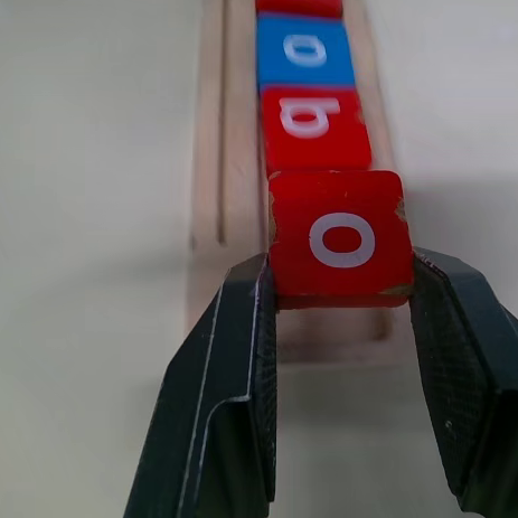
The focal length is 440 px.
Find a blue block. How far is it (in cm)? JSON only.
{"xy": [301, 50], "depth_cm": 14.5}
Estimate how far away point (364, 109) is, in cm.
14.6
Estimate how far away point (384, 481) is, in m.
0.083
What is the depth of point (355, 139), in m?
0.127
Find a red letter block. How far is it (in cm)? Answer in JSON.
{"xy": [340, 246], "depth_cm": 9.5}
